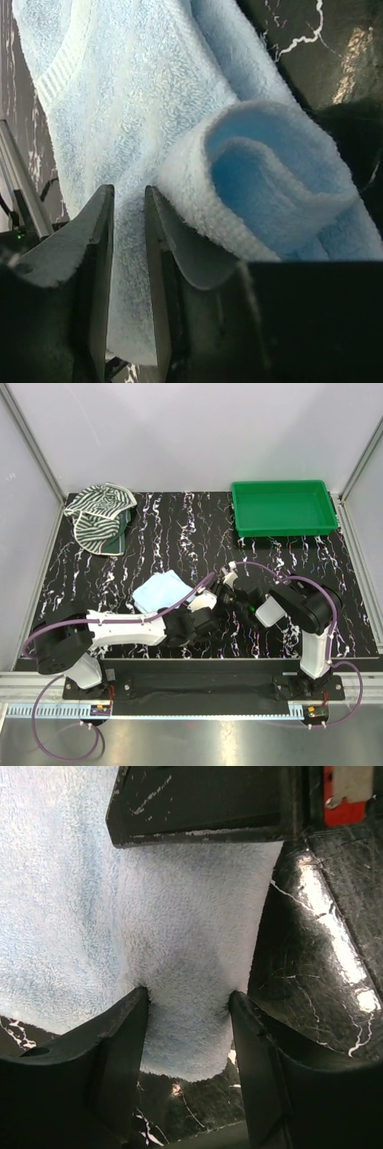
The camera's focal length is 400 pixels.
* **required lateral move for the curled roll at column 261, row 170:** right
* **the towel at column 130, row 69 forward distance from tips along the gripper's pointing direction:** 5 centimeters
